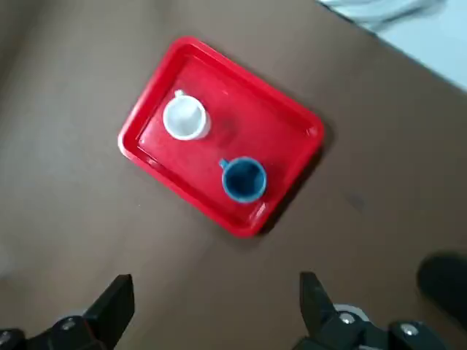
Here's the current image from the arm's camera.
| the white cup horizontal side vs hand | left |
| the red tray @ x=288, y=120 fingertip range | 43 centimetres |
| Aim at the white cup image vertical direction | up |
